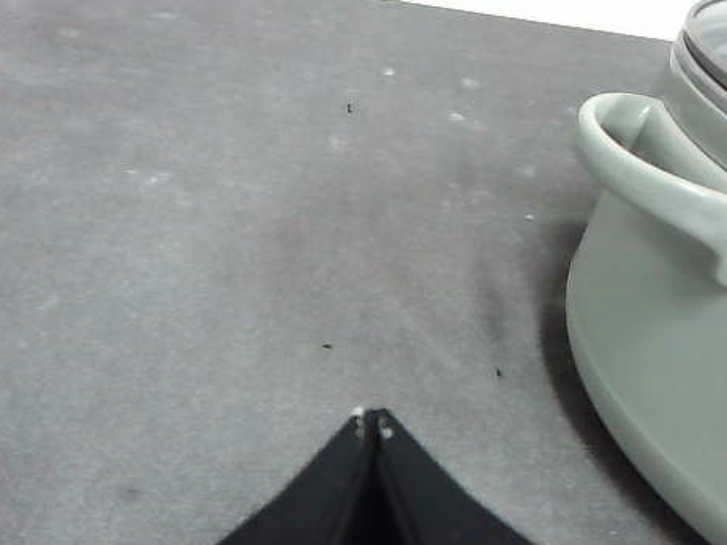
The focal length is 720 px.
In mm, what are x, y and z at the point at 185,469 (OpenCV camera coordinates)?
(-59, 65, 237)

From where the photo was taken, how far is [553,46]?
667 mm

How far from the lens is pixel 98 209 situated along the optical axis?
0.351m

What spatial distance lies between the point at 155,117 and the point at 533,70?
1.067 ft

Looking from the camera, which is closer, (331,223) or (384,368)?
(384,368)

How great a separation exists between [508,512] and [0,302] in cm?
21.1

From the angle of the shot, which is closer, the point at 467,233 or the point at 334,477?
the point at 334,477

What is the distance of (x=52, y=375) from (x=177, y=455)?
0.060 m

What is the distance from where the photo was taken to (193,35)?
1.833 feet

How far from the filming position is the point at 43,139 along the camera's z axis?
15.66 inches

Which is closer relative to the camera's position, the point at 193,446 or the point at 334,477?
the point at 334,477

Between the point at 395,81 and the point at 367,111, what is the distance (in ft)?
0.212

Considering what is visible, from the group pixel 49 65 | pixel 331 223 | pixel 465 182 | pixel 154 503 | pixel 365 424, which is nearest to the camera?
pixel 365 424

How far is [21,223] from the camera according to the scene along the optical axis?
0.333 m

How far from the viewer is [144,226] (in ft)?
1.129

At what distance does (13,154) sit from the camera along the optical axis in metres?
0.382

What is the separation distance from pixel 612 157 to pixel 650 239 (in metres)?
0.043

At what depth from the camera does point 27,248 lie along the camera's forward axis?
31.9 cm

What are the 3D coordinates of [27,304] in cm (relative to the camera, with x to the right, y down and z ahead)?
(-13.4, 1.3, 29.0)

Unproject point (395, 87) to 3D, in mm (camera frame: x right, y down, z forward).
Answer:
(24, -136, 532)

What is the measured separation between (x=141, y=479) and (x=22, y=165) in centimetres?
21.5

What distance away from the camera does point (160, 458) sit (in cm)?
23.9

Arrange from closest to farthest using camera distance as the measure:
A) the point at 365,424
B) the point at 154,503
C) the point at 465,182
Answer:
1. the point at 365,424
2. the point at 154,503
3. the point at 465,182
